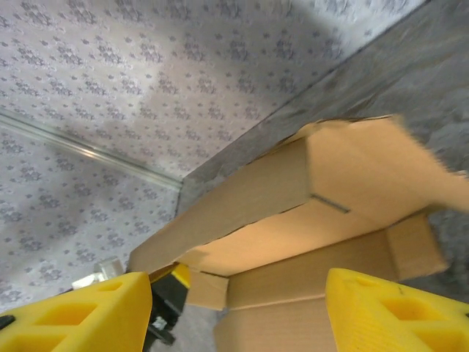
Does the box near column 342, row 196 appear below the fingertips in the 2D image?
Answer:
no
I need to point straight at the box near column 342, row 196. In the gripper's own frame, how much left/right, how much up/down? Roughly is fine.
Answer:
8 cm to the right; 4 cm down
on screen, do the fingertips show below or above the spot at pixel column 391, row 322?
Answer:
above
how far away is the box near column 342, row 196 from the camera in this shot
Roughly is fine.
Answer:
22 cm
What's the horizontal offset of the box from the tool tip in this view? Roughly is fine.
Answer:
8 cm to the right
